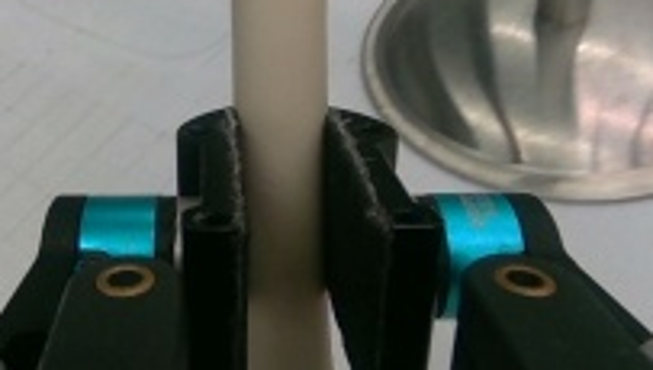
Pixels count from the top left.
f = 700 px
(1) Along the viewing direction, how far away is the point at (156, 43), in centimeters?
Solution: 31.6 cm
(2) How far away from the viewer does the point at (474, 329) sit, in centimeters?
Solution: 7.2 cm
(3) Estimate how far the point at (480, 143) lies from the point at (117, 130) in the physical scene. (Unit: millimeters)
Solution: 143 mm
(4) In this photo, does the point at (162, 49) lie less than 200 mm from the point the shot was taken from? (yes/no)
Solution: no
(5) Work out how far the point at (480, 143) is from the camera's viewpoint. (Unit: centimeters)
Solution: 25.6 cm
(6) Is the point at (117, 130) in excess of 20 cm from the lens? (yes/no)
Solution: yes
